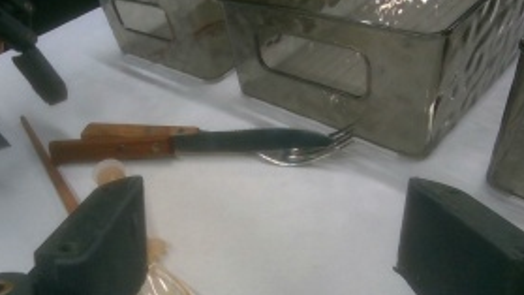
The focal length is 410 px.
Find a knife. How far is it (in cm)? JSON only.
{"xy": [83, 151], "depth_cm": 28.9}
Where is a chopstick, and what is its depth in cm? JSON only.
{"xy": [61, 186], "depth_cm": 28.0}
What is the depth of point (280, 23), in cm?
23.9
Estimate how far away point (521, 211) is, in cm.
19.4
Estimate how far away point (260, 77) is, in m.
0.288
